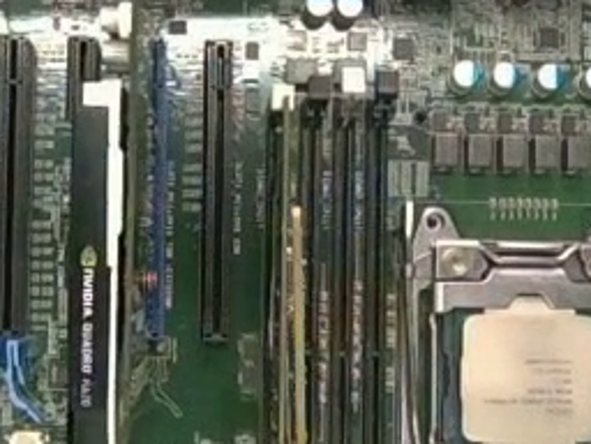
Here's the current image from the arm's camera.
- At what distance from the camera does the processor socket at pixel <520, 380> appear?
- 27.7 cm
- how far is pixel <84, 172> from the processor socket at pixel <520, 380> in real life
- 14.8 cm
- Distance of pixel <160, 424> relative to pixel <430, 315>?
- 8.8 cm
